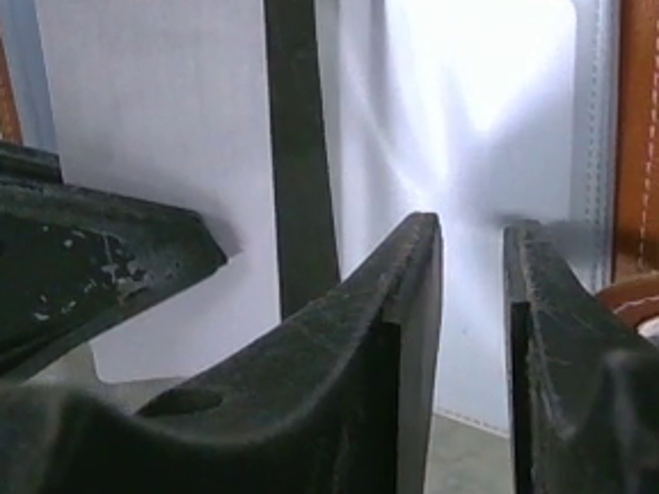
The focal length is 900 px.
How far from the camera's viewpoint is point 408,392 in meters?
0.115

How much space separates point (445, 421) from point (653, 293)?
82 millimetres

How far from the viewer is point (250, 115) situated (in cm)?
16.4

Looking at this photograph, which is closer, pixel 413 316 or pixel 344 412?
pixel 344 412

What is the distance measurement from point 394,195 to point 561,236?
0.106 ft

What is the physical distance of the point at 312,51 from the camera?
0.510 ft

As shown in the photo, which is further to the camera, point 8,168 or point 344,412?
point 8,168

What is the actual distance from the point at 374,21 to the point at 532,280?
6.1cm

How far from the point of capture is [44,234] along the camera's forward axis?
16.5cm

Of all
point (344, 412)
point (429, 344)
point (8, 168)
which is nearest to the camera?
point (344, 412)

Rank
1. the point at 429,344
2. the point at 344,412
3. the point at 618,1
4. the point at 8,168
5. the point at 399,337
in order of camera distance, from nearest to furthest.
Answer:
the point at 344,412
the point at 399,337
the point at 618,1
the point at 429,344
the point at 8,168

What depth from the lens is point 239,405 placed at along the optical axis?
79 mm

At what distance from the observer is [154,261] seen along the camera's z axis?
174 millimetres

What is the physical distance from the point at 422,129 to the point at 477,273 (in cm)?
2.9

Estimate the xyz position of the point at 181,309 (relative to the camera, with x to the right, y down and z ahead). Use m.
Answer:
(-0.028, 0.012, 0.189)

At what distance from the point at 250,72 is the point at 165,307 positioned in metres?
0.054

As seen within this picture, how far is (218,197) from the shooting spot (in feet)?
0.570

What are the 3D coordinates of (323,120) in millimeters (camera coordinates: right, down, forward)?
(-1, -23, 163)

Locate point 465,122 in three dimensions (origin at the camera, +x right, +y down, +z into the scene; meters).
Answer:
(0.023, -0.021, 0.151)

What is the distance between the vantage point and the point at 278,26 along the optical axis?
15.4 centimetres

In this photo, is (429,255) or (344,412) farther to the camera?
(429,255)

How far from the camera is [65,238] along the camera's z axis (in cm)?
16.6

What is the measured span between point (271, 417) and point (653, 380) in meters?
0.045
